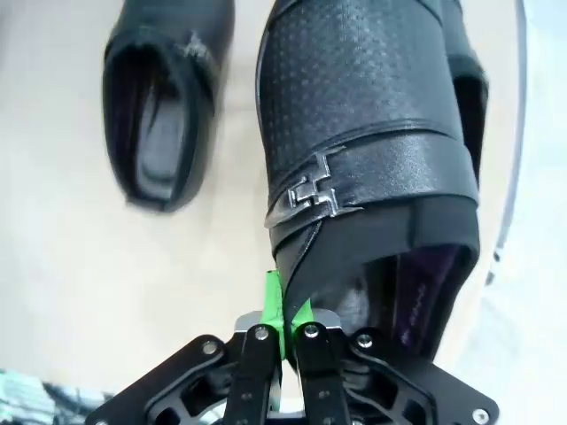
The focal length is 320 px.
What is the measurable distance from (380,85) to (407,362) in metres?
0.089

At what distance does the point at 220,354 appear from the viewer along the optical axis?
0.095 metres

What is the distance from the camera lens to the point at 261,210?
0.991ft

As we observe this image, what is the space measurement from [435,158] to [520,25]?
36.9cm

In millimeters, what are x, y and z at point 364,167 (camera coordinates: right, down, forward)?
(24, -16, 95)

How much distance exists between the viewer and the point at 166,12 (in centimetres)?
17.6

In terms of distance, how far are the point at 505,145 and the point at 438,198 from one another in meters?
0.317

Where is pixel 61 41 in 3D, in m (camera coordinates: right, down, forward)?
(-0.216, -0.174, 0.220)

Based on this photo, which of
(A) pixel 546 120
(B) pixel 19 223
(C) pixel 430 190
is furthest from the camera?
(A) pixel 546 120

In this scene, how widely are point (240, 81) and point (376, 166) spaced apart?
0.682 feet

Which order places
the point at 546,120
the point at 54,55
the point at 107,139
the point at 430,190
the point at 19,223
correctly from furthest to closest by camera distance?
the point at 546,120, the point at 19,223, the point at 54,55, the point at 107,139, the point at 430,190

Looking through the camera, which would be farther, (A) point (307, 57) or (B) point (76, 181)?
(B) point (76, 181)

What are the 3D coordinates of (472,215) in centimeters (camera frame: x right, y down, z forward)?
(6.3, -0.2, 9.5)

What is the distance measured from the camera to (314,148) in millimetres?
104

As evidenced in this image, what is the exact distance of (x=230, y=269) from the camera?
12.54 inches

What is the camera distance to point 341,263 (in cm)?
9.9

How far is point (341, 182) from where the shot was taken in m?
0.097

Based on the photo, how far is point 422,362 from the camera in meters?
0.085

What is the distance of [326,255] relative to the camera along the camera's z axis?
100 millimetres

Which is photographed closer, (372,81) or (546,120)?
(372,81)

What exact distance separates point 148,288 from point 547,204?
54.2 centimetres

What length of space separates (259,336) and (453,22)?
0.260 metres

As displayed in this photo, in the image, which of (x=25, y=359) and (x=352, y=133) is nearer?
(x=352, y=133)
